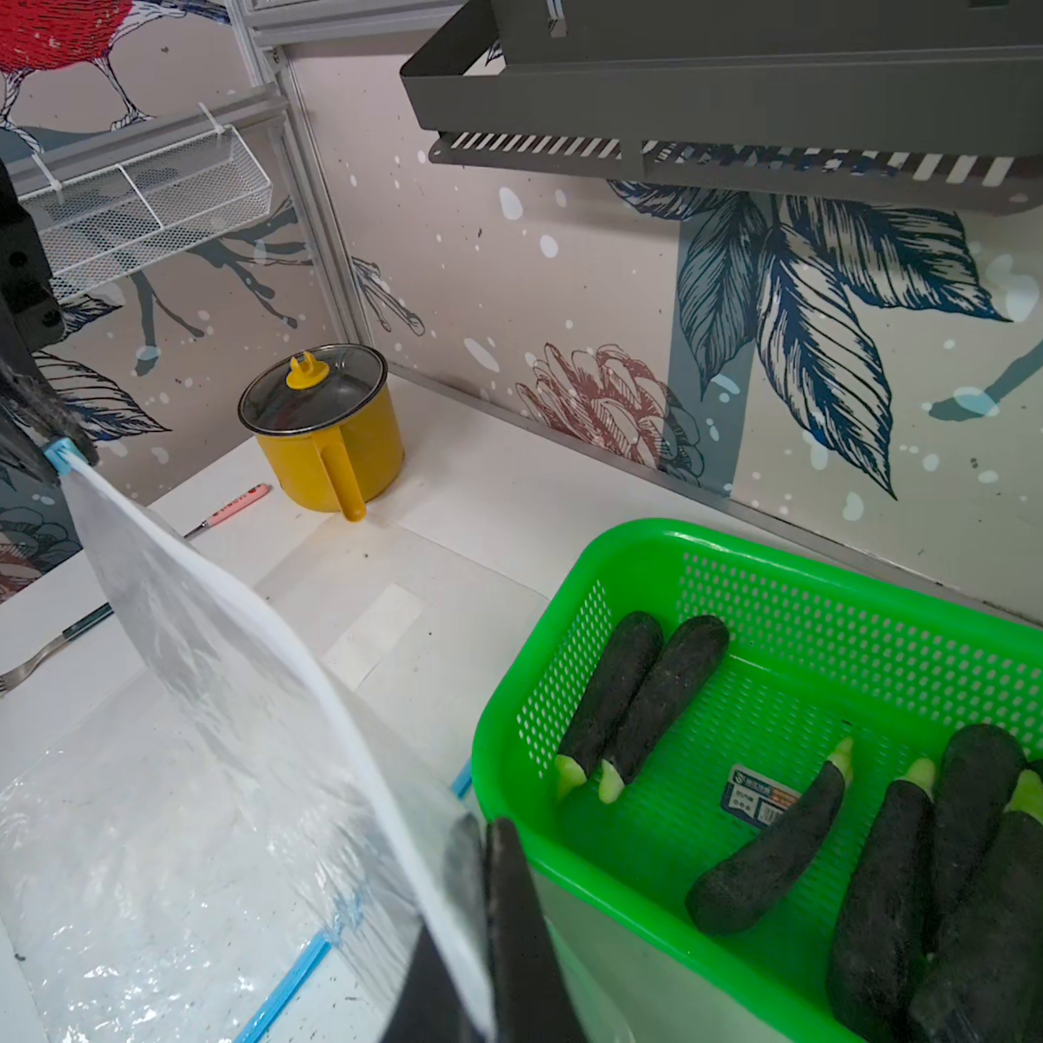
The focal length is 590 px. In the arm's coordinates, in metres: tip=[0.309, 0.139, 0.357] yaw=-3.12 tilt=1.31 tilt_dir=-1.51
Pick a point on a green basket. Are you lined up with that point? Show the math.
Green basket: at (879, 664)
Going straight down, the gripper lands: below the picture
Offset right in the picture ≈ 0.241 m
Offset up in the picture ≈ 0.214 m
Picture right, in the arm's axes = (cos(yaw), sin(yaw)) = (cos(-3.12), sin(-3.12)) = (-1.000, -0.022)
Picture up, in the arm's axes = (-sin(yaw), cos(yaw)) = (0.022, -1.000)
Move = offset right * picture right + offset up * picture up = 0.241 * (-1.000, -0.022) + 0.214 * (0.022, -1.000) = (-0.236, -0.219) m
Goal = tip + move = (0.309, 0.139) + (-0.236, -0.219) = (0.073, -0.080) m
Distance to move = sqrt((-0.236)^2 + (-0.219)^2) = 0.322 m
Lined up (within 0.02 m)? 0.322 >= 0.02, so no
